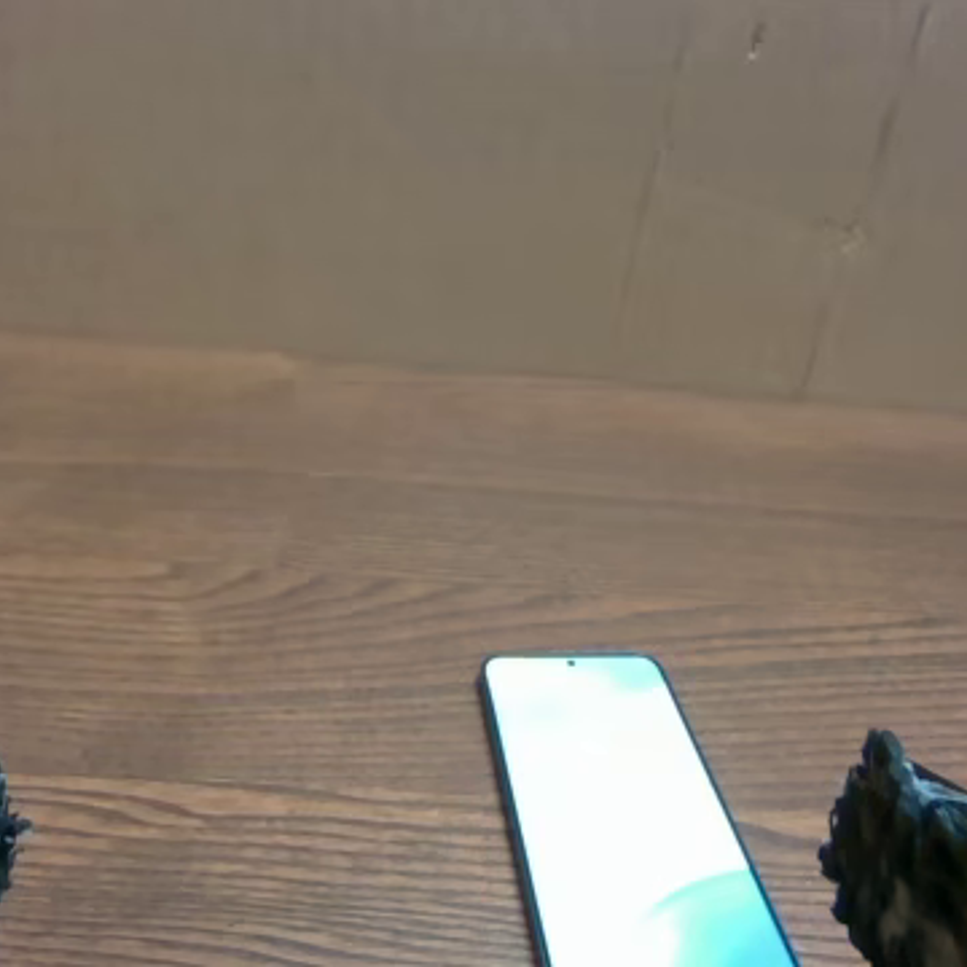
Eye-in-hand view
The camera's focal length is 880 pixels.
(1) What's the left-right separation from the fingertips to the phone at x=643, y=890?
Solution: right: 64 mm
(2) How far must the end effector move forward until its tips are level with the phone at x=643, y=890?
Solution: 117 mm
